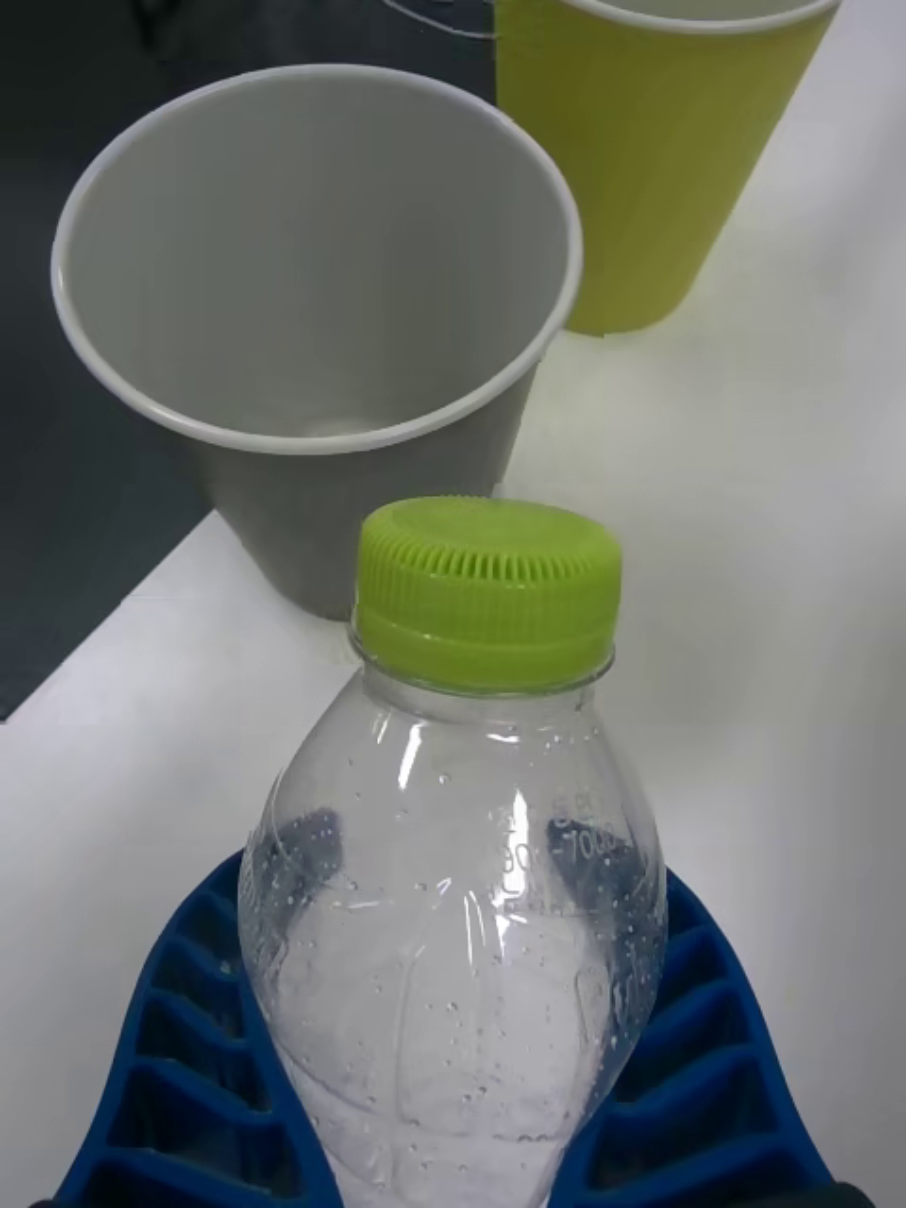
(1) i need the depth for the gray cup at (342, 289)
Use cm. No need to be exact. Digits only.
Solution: 44
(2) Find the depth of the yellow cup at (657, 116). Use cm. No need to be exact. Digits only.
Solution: 39
